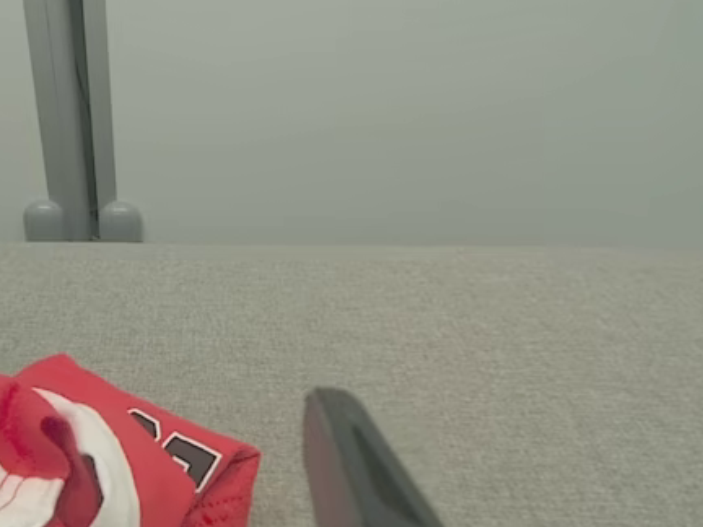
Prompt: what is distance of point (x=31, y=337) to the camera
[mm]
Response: 310 millimetres

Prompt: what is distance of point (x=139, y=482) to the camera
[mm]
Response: 184 millimetres

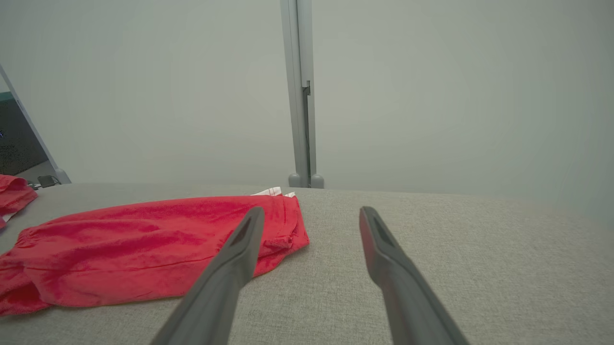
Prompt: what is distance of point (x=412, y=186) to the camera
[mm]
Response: 689 millimetres

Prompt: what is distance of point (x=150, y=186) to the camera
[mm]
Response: 454 millimetres

